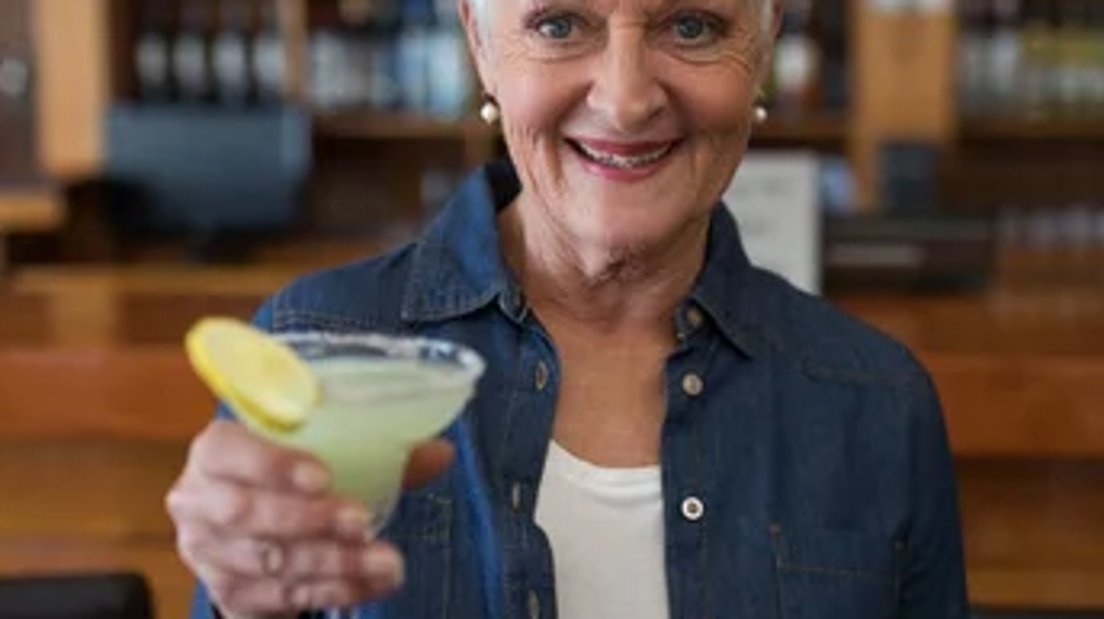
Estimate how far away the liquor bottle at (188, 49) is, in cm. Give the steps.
Edge pixels: (189, 0), (192, 102)
Real span ~ 34.6 cm
Span in pixels = sqrt((192 - 189)**2 + (102 - 0)**2) = 102 px
Focal length ~ 1700 px
Depth = focal length * real span / span in pixels = 1700 * 34.6 / 102 = 576.7 cm
